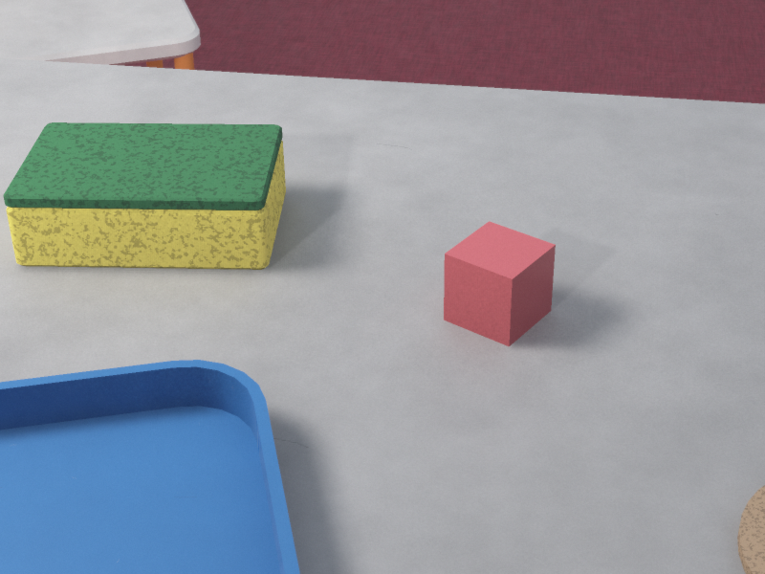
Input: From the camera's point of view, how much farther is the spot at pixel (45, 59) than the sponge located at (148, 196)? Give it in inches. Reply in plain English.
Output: From the camera, the spot at pixel (45, 59) is more distant than the sponge located at (148, 196) by 49.3 in.
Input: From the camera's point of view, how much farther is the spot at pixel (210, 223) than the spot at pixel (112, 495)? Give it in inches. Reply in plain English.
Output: From the camera, the spot at pixel (210, 223) is more distant than the spot at pixel (112, 495) by 4.5 in.
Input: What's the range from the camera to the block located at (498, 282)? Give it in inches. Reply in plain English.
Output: The block located at (498, 282) sits 20.5 in from the camera.
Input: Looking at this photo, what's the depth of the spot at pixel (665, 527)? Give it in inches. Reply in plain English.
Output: From the viewpoint of this photo, the spot at pixel (665, 527) is 17.5 in away.
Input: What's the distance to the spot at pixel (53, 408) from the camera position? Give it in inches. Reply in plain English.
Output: The spot at pixel (53, 408) lies at roughly 19.2 in from the camera.
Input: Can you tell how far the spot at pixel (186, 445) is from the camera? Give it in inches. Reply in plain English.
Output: From the lens, the spot at pixel (186, 445) is about 18.9 in away.
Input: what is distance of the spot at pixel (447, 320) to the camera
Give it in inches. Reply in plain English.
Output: The spot at pixel (447, 320) appears at a camera distance of 21.7 in.
